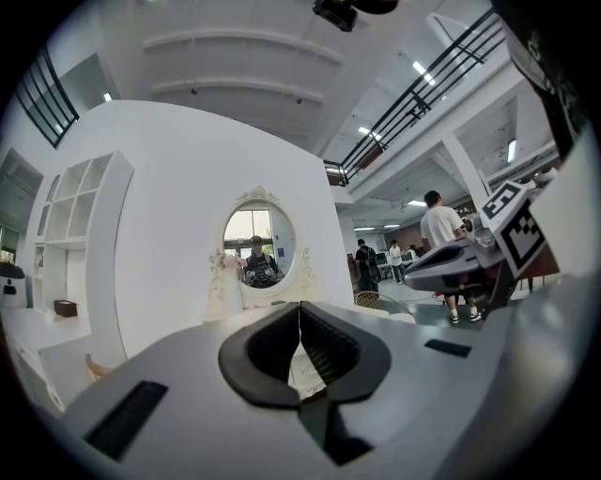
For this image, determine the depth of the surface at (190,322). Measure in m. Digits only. 0.59
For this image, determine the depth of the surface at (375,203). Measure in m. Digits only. 4.08
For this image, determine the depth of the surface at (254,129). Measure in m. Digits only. 1.12
